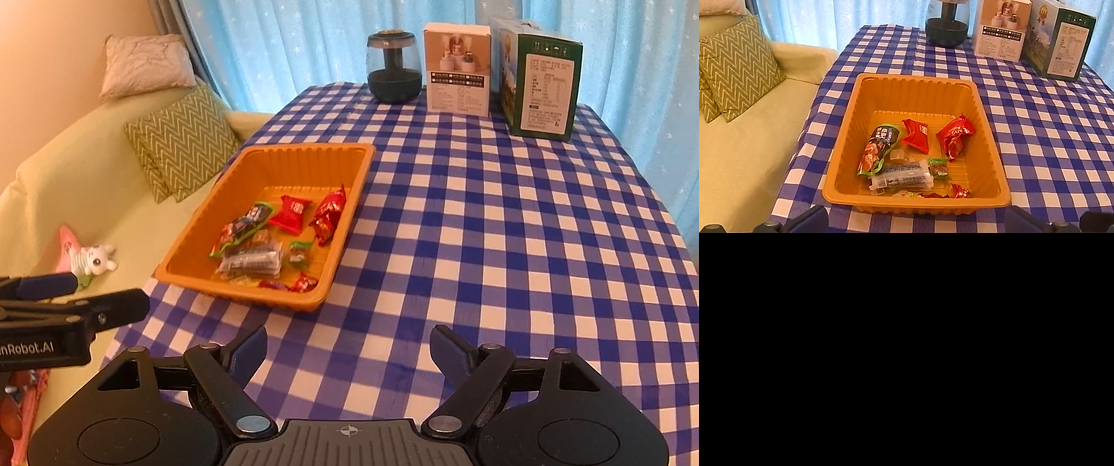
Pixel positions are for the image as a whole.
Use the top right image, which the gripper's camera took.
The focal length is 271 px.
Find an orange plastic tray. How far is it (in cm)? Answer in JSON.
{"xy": [917, 80], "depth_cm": 48.3}
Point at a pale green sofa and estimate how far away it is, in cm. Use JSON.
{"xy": [725, 167], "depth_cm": 79.5}
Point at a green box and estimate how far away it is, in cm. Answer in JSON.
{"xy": [1058, 38], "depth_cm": 59.5}
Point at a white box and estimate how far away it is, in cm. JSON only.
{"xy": [1001, 22], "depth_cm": 66.5}
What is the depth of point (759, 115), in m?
1.004
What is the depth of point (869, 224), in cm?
33.7
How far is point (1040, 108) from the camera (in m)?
0.564
